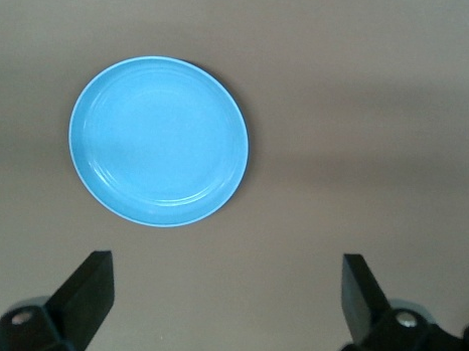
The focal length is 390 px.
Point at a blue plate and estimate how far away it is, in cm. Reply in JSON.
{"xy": [159, 137], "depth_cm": 45.1}
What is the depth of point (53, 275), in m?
0.504
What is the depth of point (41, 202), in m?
0.477
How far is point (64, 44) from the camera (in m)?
0.427
